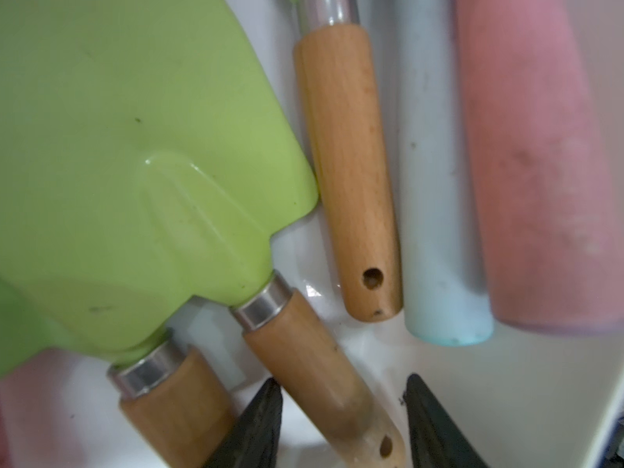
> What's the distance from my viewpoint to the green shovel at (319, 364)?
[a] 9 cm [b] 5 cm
a
